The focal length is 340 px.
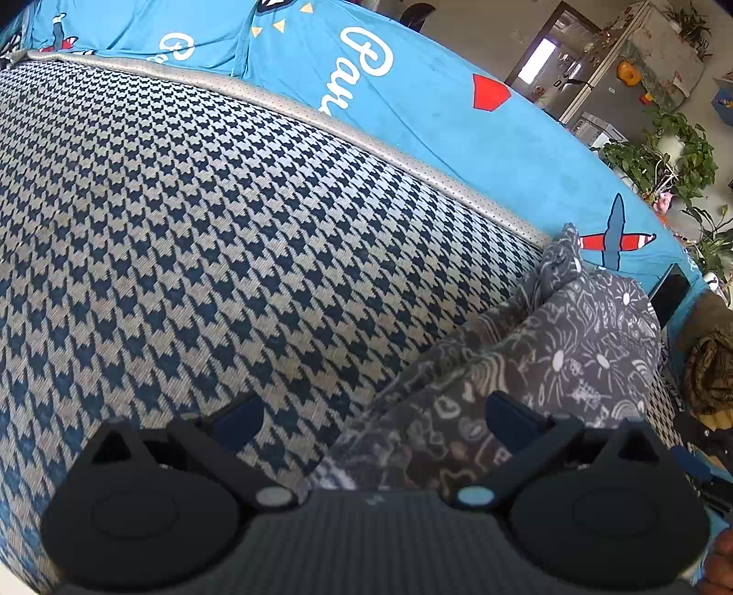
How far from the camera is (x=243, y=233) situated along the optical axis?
0.241 meters

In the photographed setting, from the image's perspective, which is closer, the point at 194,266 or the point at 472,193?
the point at 194,266

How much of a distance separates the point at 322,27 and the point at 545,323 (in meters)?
0.444

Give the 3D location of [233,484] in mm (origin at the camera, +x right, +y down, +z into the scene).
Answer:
(-30, 35, 61)

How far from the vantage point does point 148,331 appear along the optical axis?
166mm

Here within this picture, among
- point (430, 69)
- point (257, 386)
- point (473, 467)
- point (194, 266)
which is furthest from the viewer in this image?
point (430, 69)

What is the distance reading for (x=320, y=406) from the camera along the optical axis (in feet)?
0.617

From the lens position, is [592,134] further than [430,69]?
Yes

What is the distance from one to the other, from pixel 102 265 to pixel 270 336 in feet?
0.426

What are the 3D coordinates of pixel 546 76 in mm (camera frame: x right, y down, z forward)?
(2155, -2999, 3082)

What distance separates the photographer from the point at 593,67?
140.0 cm

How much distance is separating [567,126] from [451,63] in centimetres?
195.5

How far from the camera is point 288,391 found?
0.610 feet

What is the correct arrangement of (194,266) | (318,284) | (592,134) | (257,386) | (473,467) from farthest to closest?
(592,134) > (318,284) > (194,266) > (257,386) > (473,467)

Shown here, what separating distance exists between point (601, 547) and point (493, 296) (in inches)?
11.69

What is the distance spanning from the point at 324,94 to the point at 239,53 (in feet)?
0.463

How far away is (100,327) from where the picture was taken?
152 millimetres

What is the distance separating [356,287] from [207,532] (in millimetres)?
219

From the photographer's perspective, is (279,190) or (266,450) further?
(279,190)

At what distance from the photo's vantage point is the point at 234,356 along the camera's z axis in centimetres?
18.4

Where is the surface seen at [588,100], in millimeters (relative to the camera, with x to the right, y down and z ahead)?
(1339, -1351, 1508)

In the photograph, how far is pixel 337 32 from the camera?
33.1 centimetres

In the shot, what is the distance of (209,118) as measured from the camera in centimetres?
30.4
